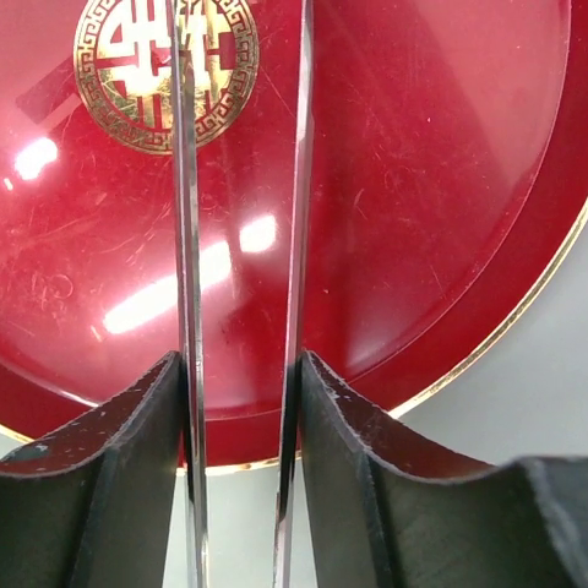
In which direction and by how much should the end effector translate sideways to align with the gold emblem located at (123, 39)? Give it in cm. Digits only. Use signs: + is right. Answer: -4
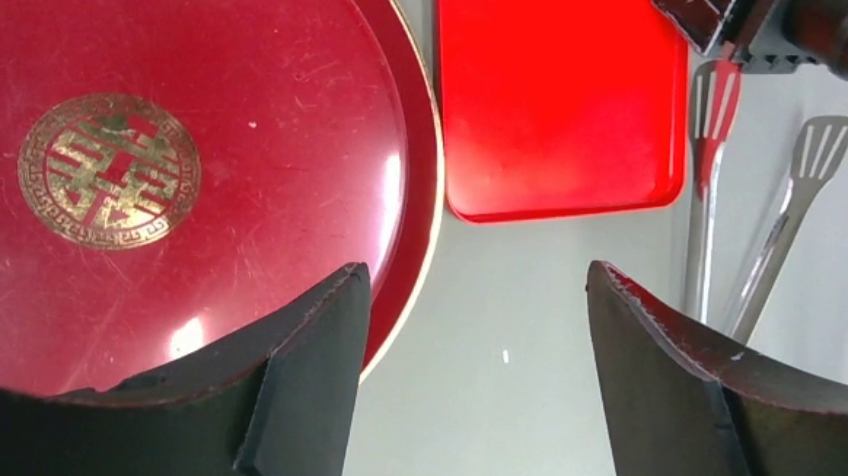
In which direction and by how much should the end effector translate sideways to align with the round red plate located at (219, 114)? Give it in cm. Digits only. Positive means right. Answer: -12
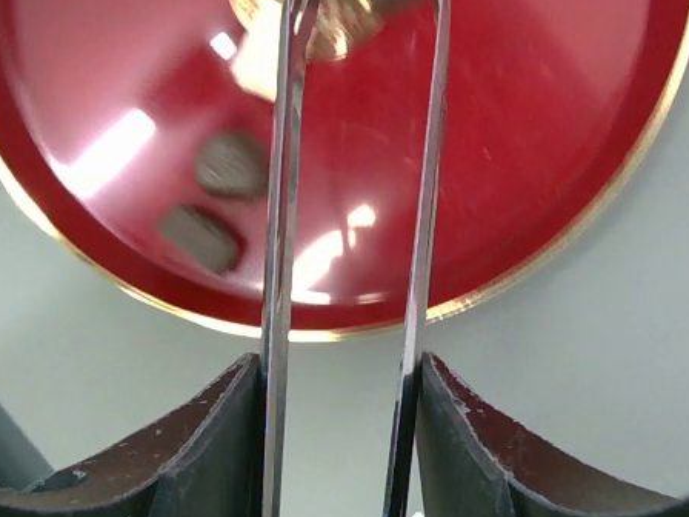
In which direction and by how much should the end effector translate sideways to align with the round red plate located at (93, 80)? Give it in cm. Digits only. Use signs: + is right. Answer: -11
